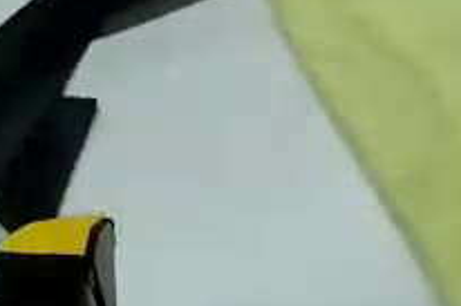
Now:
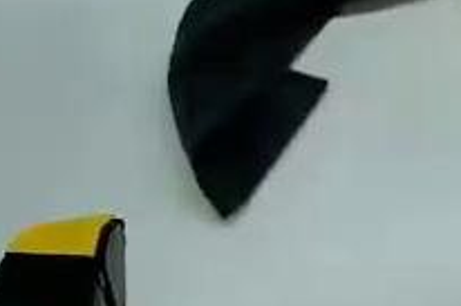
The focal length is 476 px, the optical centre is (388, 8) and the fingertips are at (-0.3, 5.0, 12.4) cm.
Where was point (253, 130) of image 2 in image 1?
[43, 162]
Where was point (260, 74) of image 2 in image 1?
[38, 104]
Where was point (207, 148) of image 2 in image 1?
[9, 186]
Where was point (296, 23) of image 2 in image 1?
[65, 46]
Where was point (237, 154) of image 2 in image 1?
[36, 188]
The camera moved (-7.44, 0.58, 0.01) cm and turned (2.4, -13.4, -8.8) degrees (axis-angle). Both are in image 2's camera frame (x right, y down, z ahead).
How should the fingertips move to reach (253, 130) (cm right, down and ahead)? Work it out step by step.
In image 1: (43, 162)
Lens distortion: too large to triangulate
Depth by eye ≈ 20.6 cm
Right of the camera ≈ -6.1 cm
Down from the camera ≈ 5.6 cm
From the fingertips = (right, down, depth) - fingertips = (-6.1, 5.6, 20.6) - (-0.3, 5.0, 12.4) = (-5.8, 0.6, 8.2) cm
Between the fingers? no
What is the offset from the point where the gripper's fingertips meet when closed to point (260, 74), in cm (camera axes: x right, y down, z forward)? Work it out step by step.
In image 1: (38, 104)
Lens distortion: too large to triangulate
Depth by eye ≈ 23.2 cm
Right of the camera ≈ -6.4 cm
Down from the camera ≈ 3.3 cm
From the fingertips = (right, down, depth) - fingertips = (-6.4, 3.3, 23.2) - (-0.3, 5.0, 12.4) = (-6.1, -1.7, 10.8) cm
Between the fingers? no
